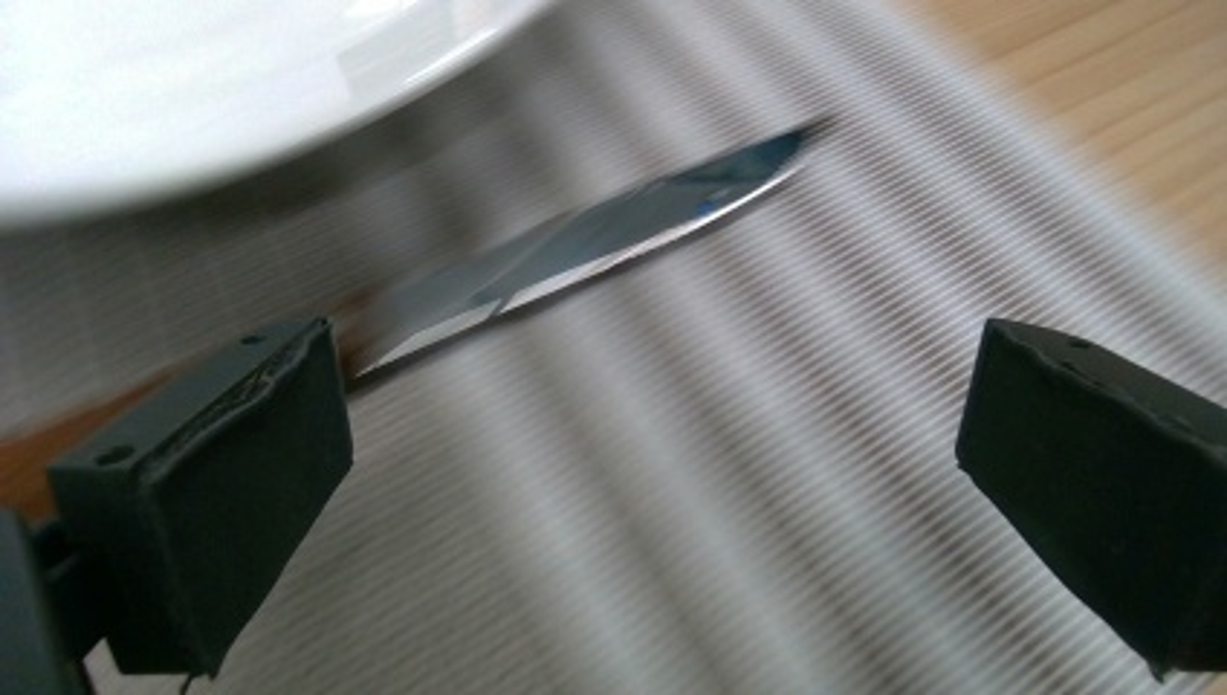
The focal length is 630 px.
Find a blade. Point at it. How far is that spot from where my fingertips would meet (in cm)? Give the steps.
Where the fingertips would meet: at (669, 359), depth ≈ 11.2 cm
Blade: at (588, 238), depth ≈ 13.4 cm
Forward = object depth - fingertip depth = 13.4 - 11.2 = 2.2 cm
Right of the fingertips ≈ -1.5 cm
Down from the fingertips ≈ -2.5 cm
Distance = √(forward² + right² + down²) = √(2.2² + (-1.5)² + (-2.5)²) = 3.7 cm
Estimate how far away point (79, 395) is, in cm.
11.6
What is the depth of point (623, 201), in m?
0.138
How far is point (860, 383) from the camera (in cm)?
12.1
